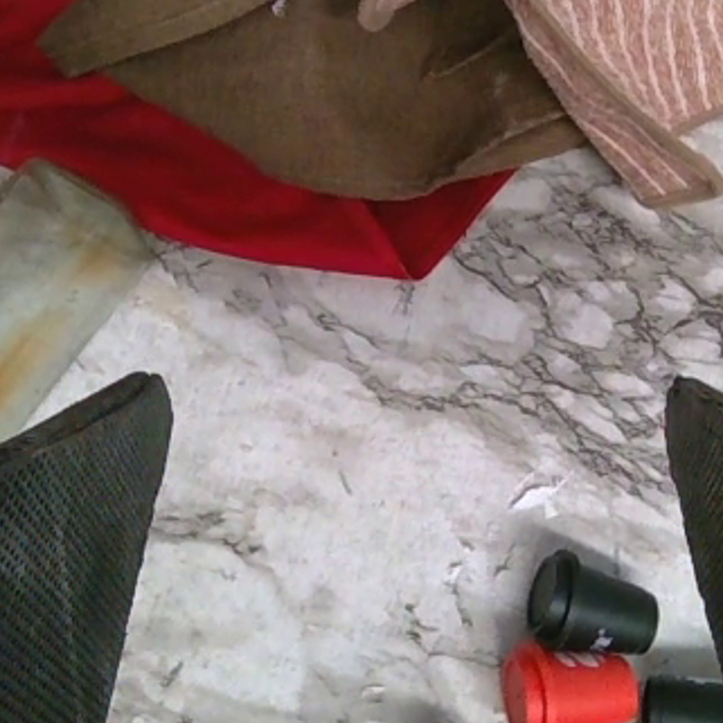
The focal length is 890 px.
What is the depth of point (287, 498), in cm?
35.5
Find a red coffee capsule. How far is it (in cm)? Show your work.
Position in the image: (561, 694)
Edge pixels: (506, 705), (628, 666)
Size in pixels = sqrt((628 - 506)^2 + (705 - 666)^2) = 128 px
Real size: about 4.6 cm
Distance = focal length * real size / size in pixels = 890 * 4.6 / 128 = 32.0 cm
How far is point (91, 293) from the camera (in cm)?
38.4
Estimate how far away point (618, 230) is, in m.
0.42
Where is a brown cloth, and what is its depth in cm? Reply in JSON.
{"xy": [652, 46], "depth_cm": 40.9}
